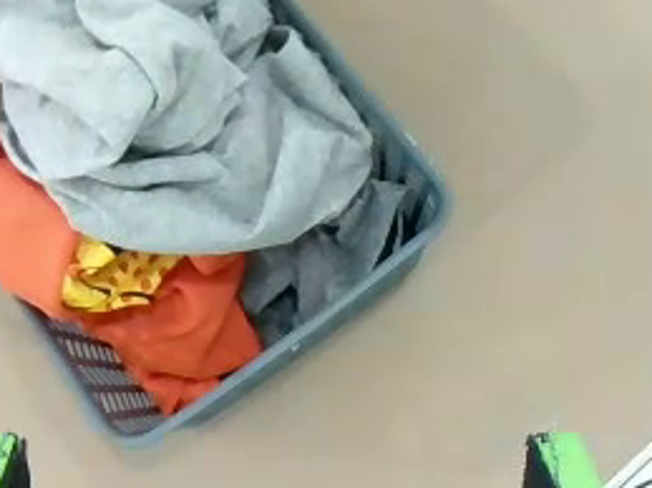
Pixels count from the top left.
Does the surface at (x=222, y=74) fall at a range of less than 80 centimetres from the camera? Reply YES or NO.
YES
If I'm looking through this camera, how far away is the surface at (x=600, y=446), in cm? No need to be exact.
Looks like 56 centimetres.
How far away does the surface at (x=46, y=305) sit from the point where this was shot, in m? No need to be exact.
About 0.45 metres from the camera.
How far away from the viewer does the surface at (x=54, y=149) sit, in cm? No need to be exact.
40 centimetres.
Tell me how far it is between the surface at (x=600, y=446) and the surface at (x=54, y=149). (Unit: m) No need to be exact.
Roughly 0.38 metres.
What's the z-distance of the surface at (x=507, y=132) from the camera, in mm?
602 millimetres or so.
